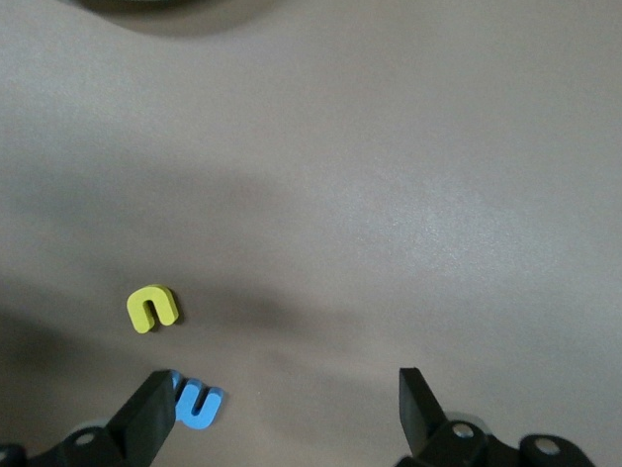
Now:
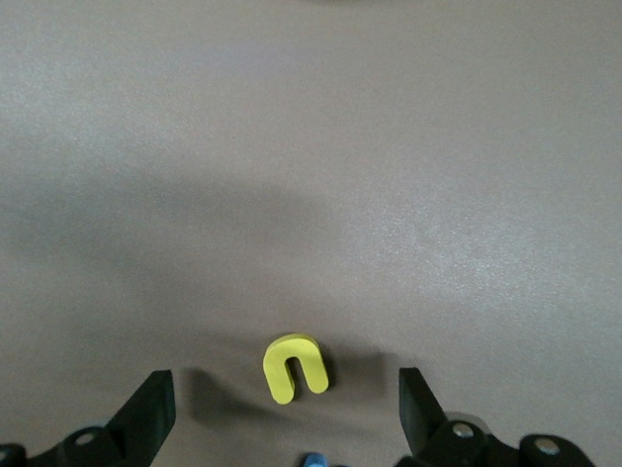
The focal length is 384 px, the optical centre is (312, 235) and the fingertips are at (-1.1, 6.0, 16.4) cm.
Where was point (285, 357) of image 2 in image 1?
[142, 300]
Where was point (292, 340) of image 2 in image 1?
[149, 288]
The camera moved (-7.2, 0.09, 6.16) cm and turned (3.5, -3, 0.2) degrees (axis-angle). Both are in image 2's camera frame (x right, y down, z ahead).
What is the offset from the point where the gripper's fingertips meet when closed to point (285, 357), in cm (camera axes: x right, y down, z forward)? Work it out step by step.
Same point in image 1: (142, 300)
Lens distortion: small
Without the rotation = (142, 300) rotated by (-3.5, 3, -0.2) degrees = (164, 323)
Disparity in x = 164 − 285 = -121 px
Pixels from centre = 164 − 312 = -148 px
Depth = (focal length × move right − pixels from centre × move ahead) / disparity = (384 × (-7.2) − (-148) × 6.16) / (-121) = (-2764.8 − (-911.68)) / (-121) = -1853.12 / (-121) = 15.3 cm
Right of the camera = (x − centre x) × depth / focal length = (285 − 312) × 15.3 / 384 = -1.1 cm
Down from the camera = (y − centre y) × depth / focal length = (357 − 235) × 15.3 / 384 = 4.9 cm
From the fingertips = (right, down, depth) − fingertips = (-1.1, 4.9, 15.3) − (-1.1, 6.0, 16.4) = (0.0, -1.1, -1.1) cm
Between the fingers? maybe
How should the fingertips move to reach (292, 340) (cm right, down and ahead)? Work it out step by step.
Same point in image 1: (149, 288)
Lens distortion: small
Without the rotation = (149, 288) rotated by (-3.5, 3, -0.2) degrees = (171, 311)
Disparity in x = 171 − 292 = -121 px
Pixels from centre = 171 − 312 = -141 px
Depth = (focal length × move right − pixels from centre × move ahead) / disparity = (384 × (-7.2) − (-141) × 6.16) / (-121) = (-2764.8 − (-868.56)) / (-121) = -1896.24 / (-121) = 15.7 cm
Right of the camera = (x − centre x) × depth / focal length = (292 − 312) × 15.7 / 384 = -0.8 cm
Down from the camera = (y − centre y) × depth / focal length = (340 − 235) × 15.7 / 384 = 4.3 cm
From the fingertips = (right, down, depth) − fingertips = (-0.8, 4.3, 15.7) − (-1.1, 6.0, 16.4) = (0.3, -1.7, -0.7) cm
Between the fingers? maybe
